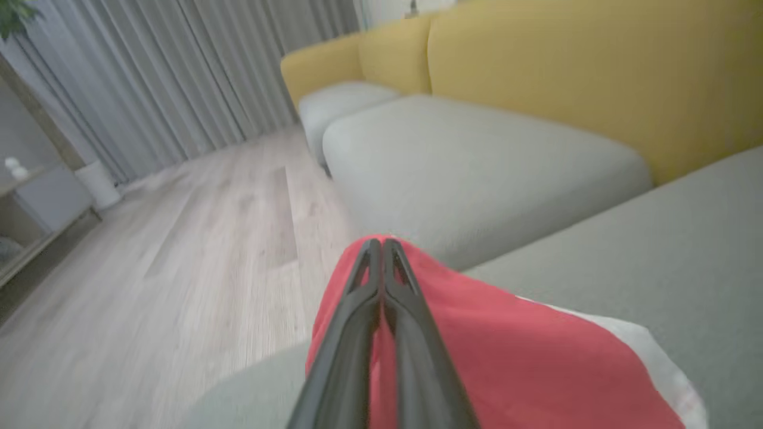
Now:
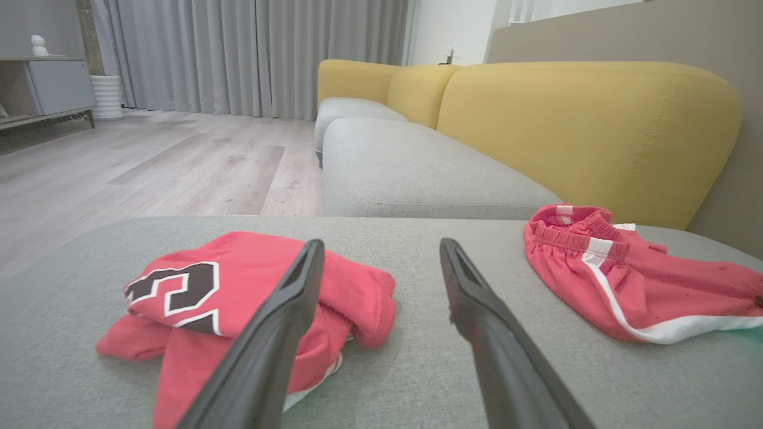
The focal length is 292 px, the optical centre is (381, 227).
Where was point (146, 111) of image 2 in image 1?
[139, 181]
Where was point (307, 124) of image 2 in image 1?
[292, 129]
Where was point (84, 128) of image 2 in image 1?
[93, 225]
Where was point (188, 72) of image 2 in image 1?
[159, 125]
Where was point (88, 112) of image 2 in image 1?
[89, 208]
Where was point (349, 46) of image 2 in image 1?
[298, 29]
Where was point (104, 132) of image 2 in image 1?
[113, 222]
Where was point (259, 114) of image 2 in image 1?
[242, 138]
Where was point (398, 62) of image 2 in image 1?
[355, 24]
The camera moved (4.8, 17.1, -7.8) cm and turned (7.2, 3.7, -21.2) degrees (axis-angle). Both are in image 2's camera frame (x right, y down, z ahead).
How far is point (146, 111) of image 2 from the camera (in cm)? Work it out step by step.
Match in image 1: (139, 181)
Lens distortion: too large to triangulate
Estimated depth ≈ 288.7 cm
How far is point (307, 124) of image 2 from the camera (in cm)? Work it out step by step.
Match in image 1: (292, 129)
Lens distortion: small
Without the rotation = (292, 129) rotated by (-7.2, -3.7, 21.2) degrees = (310, 138)
Disparity in y = 138 − 124 = 14 px
Pixels from centre = 138 − 227 = -89 px
Depth = (focal length × move down − pixels from centre × move ahead) / disparity = (292 × 17.1 − (-89) × (-7.8)) / 14 = (4993.2 − 694.2) / 14 = 4299 / 14 = 307.1 cm
